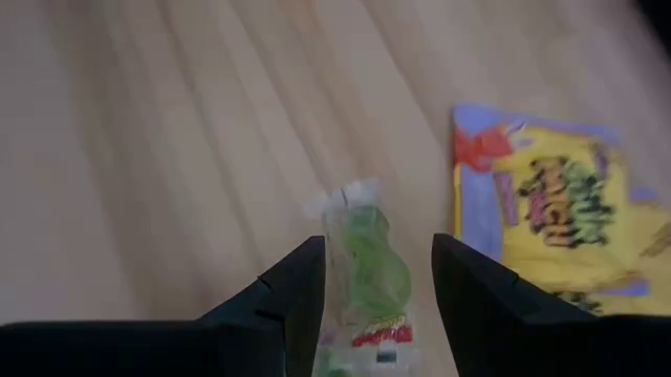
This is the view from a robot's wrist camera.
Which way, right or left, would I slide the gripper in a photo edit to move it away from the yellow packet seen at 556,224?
Left

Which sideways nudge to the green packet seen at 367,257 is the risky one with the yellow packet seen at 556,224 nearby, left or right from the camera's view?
Right

